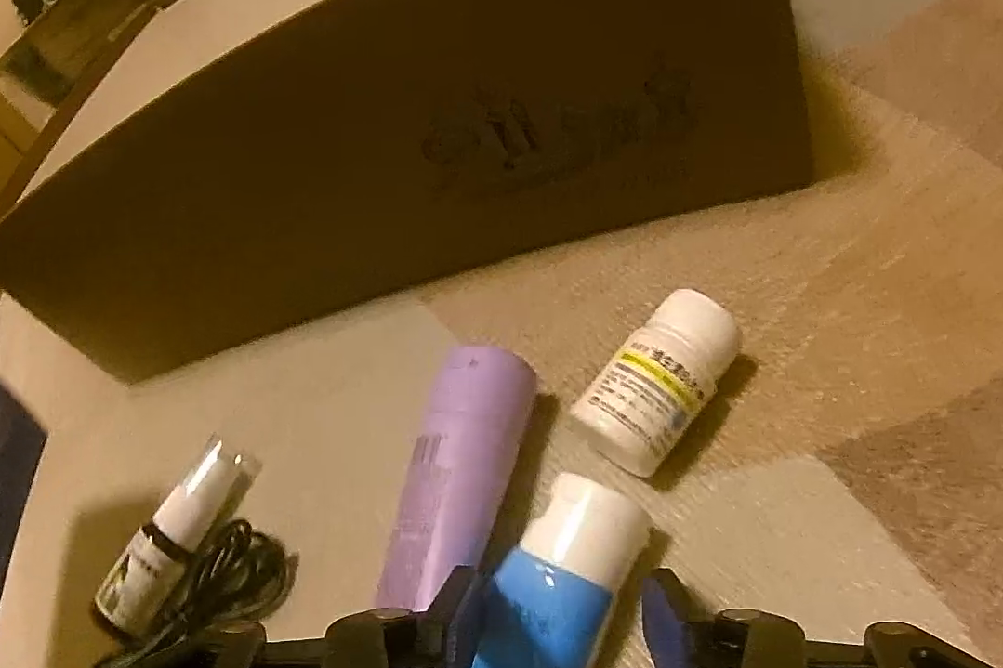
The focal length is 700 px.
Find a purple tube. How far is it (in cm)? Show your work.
Pixel: (481, 398)
Edge pixels: (409, 468), (502, 496)
Size in pixels = √((502 − 409)² + (496 − 468)²) = 97 px
Real size ≈ 2.6 cm
Distance = focal length × real size ÷ size in pixels = 700 × 2.6 ÷ 97 = 18.8 cm
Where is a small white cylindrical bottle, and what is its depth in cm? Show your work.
Pixel: (636, 410)
Edge pixels: (620, 348), (699, 410)
Size in pixels = √((699 − 620)² + (410 − 348)²) = 100 px
Real size ≈ 2.6 cm
Distance = focal length × real size ÷ size in pixels = 700 × 2.6 ÷ 100 = 18.2 cm
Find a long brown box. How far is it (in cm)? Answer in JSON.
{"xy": [585, 66], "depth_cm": 18.1}
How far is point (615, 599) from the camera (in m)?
0.165
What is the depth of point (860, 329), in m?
0.188
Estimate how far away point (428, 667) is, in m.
0.097
